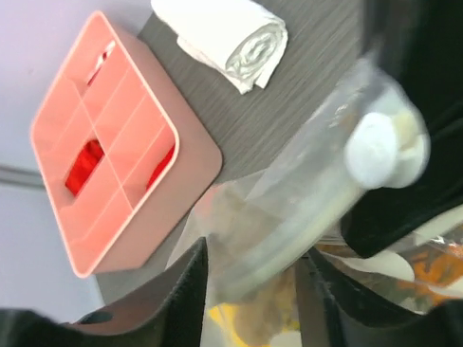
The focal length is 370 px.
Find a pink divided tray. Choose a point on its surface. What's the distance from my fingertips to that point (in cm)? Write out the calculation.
Where the fingertips would meet: at (255, 247), depth ≈ 14.9 cm
Pink divided tray: at (116, 98), depth ≈ 49.2 cm
Ahead = object depth − fingertip depth = 49.2 − 14.9 = 34.3 cm
Right of the fingertips ≈ -19.2 cm
Down from the fingertips ≈ -15.6 cm
Distance = √(ahead² + right² + down²) = √(34.3² + (-19.2)² + (-15.6)²) = 42.3 cm
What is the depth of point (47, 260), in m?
0.621
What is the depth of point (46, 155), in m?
0.567
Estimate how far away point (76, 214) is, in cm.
51.4
